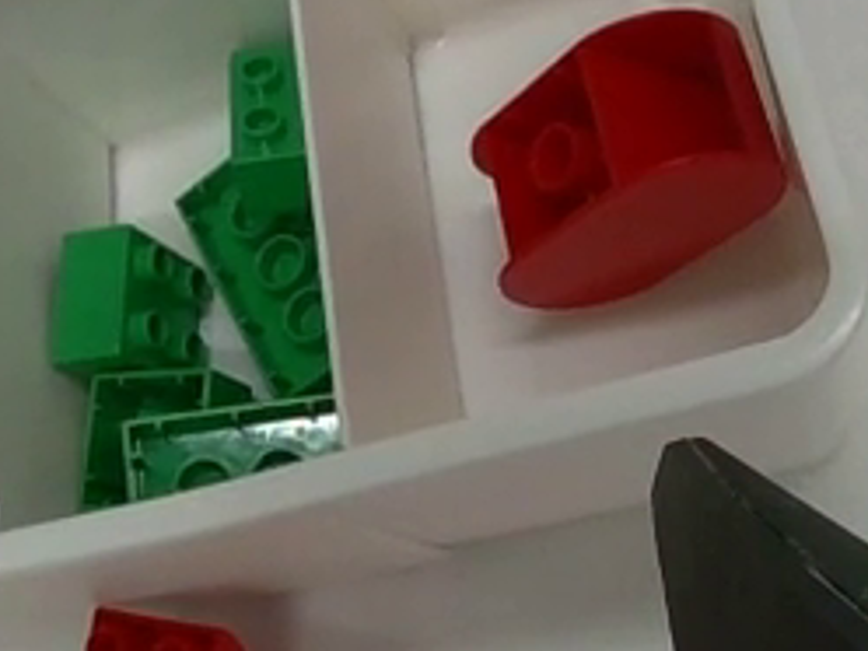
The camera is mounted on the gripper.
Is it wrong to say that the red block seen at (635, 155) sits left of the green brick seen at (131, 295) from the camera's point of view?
yes
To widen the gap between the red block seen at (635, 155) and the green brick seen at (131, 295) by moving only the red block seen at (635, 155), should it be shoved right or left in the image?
right
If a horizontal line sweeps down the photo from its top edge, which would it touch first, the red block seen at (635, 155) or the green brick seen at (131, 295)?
the red block
